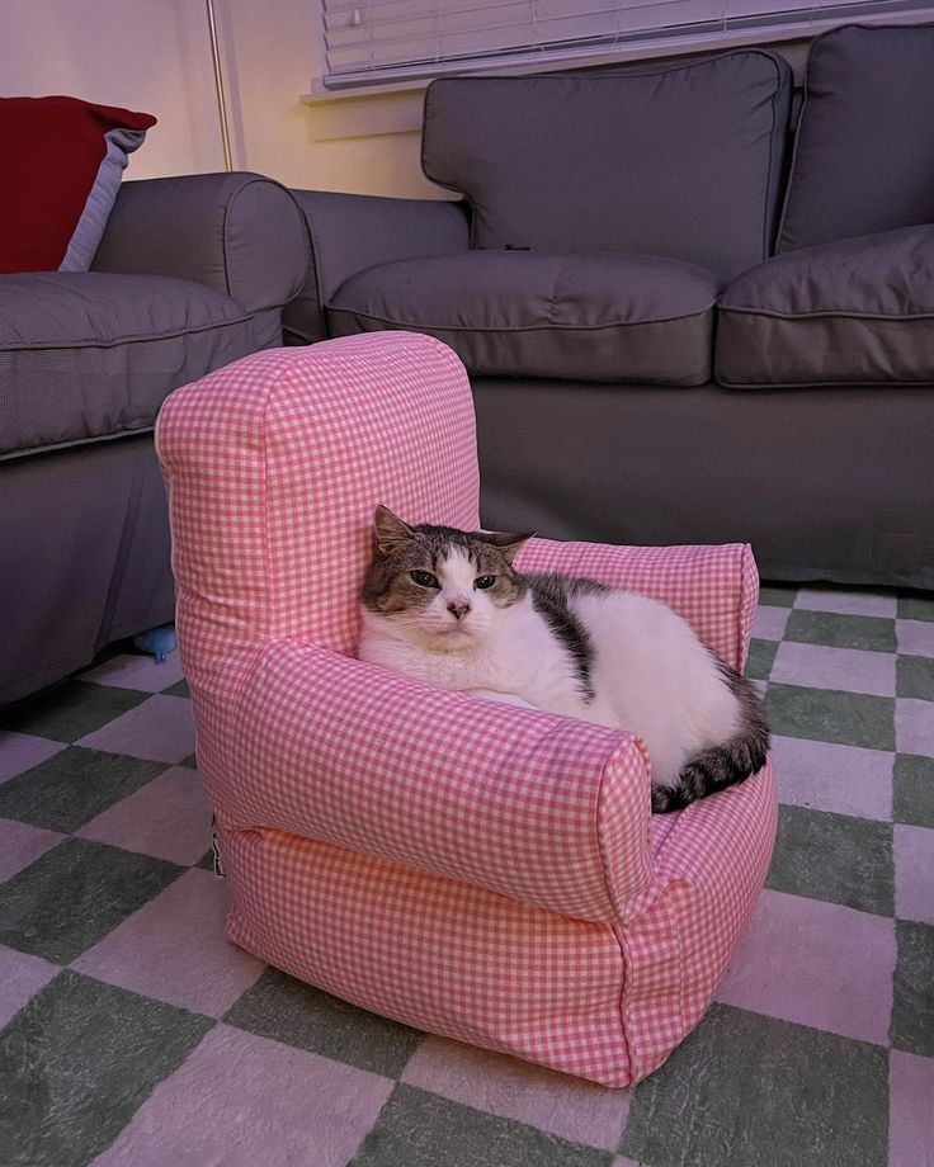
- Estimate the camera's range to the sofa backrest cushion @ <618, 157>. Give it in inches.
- 88.4 inches
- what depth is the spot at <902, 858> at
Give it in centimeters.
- 130.1 centimeters
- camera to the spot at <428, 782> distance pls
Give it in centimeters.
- 103.4 centimeters
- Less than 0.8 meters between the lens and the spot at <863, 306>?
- No
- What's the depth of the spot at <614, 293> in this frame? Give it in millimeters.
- 1843 millimeters
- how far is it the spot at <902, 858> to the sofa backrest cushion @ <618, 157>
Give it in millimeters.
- 1398 millimeters
